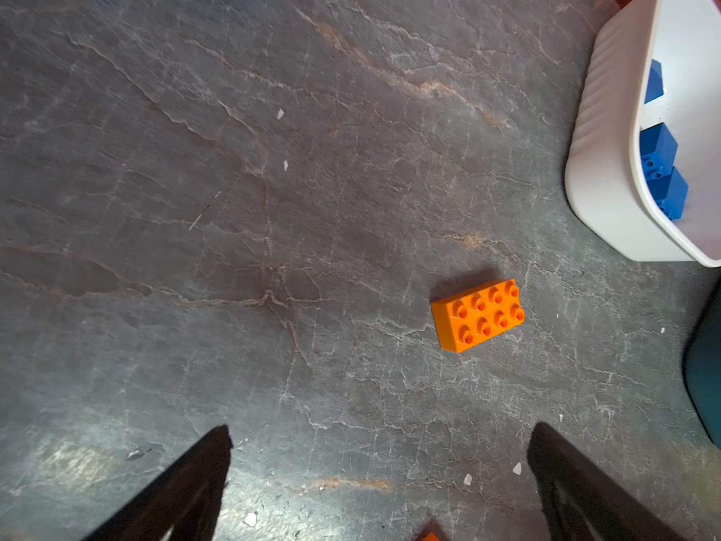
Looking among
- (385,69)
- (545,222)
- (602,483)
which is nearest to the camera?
(602,483)

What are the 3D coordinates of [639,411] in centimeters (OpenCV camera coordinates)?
(28.1, 13.3, 28.9)

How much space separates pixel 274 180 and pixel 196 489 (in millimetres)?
144

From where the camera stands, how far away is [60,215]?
0.486 ft

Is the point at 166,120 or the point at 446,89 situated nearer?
the point at 166,120

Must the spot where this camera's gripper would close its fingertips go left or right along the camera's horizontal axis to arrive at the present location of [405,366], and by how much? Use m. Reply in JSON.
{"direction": "right", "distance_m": 0.025}

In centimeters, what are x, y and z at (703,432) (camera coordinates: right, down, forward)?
(39.8, 17.5, 32.8)

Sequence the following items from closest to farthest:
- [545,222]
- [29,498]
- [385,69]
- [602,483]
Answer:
[602,483] → [29,498] → [385,69] → [545,222]

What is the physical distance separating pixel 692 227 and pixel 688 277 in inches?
4.07

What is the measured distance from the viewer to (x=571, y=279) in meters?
0.267

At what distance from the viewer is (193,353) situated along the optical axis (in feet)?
0.532

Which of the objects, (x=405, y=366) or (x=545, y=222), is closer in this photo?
(x=405, y=366)

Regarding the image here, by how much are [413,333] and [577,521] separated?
0.442 feet

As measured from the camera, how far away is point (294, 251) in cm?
18.3

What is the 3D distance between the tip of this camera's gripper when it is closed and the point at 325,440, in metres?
0.101

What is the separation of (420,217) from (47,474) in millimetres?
225

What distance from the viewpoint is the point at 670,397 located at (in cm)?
30.9

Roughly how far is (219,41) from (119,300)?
0.141 meters

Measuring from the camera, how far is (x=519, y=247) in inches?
9.72

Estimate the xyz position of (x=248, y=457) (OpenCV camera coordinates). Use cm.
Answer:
(-5.9, 9.3, 16.7)

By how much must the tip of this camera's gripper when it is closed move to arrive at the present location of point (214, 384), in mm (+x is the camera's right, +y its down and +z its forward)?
(-81, 5, 70)

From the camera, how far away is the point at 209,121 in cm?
17.2

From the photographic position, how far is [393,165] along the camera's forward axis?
211mm

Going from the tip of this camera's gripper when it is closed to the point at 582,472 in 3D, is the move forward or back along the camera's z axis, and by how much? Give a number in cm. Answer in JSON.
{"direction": "back", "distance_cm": 2.6}

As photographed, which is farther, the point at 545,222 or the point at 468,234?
the point at 545,222

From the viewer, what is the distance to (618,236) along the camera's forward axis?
259 millimetres

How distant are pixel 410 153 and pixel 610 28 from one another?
261 mm
